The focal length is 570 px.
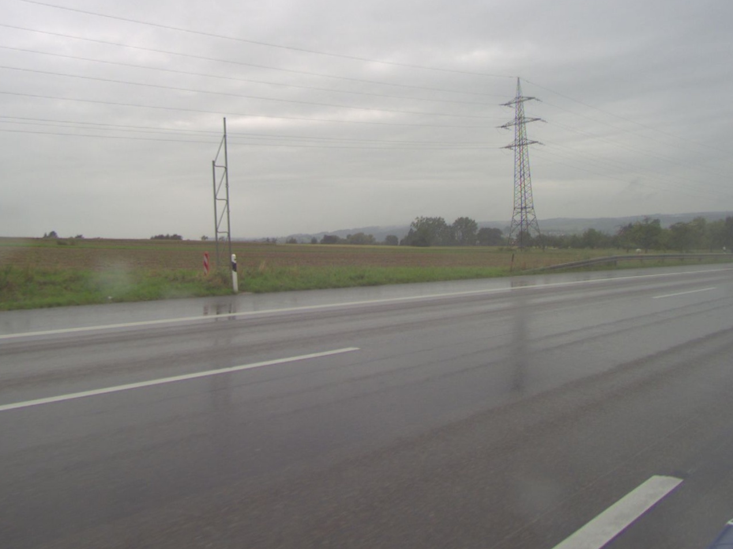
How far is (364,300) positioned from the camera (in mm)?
14244

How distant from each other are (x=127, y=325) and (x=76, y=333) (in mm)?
1105

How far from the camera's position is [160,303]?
43.3 feet

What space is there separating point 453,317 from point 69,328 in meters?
7.05

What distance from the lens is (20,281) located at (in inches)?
572

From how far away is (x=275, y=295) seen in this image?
1508cm

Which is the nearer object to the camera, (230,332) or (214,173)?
(230,332)

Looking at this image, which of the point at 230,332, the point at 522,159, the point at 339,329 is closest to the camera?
the point at 522,159

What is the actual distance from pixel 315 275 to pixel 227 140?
558cm

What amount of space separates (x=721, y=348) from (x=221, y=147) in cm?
1334

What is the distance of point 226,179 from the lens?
56.8ft

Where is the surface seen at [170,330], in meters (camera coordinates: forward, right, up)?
(9.09, -3.20, -0.89)

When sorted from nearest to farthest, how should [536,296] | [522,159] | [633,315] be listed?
[522,159] → [633,315] → [536,296]

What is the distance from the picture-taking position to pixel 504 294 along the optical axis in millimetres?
16747

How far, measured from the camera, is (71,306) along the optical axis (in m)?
12.0

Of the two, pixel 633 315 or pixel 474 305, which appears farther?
pixel 474 305

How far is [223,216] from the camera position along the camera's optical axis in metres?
17.3

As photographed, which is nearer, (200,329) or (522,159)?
(522,159)

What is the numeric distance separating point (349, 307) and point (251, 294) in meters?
3.94

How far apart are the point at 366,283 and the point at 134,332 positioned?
37.1 feet

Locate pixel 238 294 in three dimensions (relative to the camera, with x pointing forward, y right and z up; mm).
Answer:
(15563, -3554, -535)

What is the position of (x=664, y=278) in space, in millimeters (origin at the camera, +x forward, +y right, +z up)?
(25165, 11901, -95)

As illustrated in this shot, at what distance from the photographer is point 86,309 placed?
1164 cm
